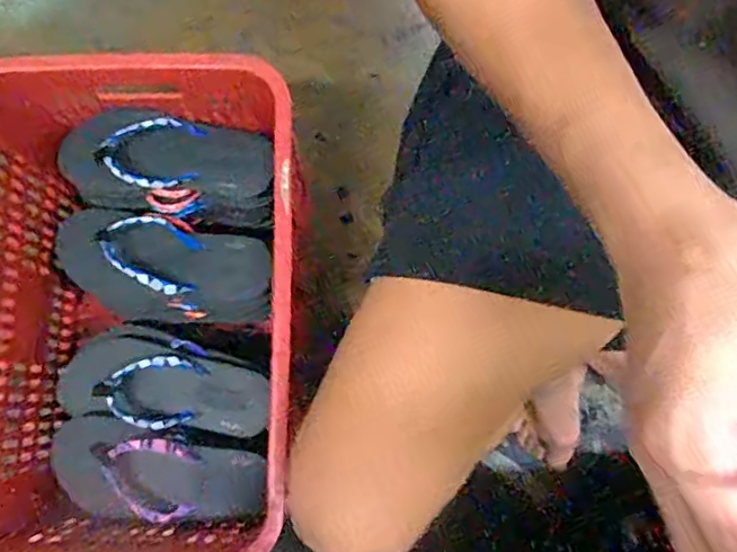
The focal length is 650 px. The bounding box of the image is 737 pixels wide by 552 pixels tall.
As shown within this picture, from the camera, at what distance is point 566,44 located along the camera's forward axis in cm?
30.6

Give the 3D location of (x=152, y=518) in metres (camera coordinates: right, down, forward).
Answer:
(-0.232, 0.261, 0.683)

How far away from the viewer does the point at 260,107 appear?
77.5 cm

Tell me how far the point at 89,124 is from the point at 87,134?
0.013 metres

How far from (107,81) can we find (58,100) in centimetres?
5.9

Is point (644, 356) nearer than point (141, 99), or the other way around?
point (644, 356)

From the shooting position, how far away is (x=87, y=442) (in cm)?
68.5

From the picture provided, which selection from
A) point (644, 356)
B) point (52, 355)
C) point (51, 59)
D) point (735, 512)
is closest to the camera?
point (735, 512)

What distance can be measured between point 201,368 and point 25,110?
351 millimetres

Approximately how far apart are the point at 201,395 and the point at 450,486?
388 millimetres

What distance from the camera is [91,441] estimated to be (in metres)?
0.686

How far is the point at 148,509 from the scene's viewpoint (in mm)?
682

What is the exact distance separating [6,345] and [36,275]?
0.090 m

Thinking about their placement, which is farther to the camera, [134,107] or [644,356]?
[134,107]

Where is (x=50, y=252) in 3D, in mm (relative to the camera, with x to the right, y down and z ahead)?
(-393, -28, 779)

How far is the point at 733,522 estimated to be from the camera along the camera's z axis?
7.60 inches

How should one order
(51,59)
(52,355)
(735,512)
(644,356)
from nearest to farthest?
(735,512)
(644,356)
(51,59)
(52,355)

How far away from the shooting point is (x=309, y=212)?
0.655 m

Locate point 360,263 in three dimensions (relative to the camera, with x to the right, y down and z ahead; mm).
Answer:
(-9, -13, 655)

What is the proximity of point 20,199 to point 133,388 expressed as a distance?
0.261 meters

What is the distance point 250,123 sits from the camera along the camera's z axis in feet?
2.582

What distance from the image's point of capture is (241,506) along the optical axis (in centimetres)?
71.0
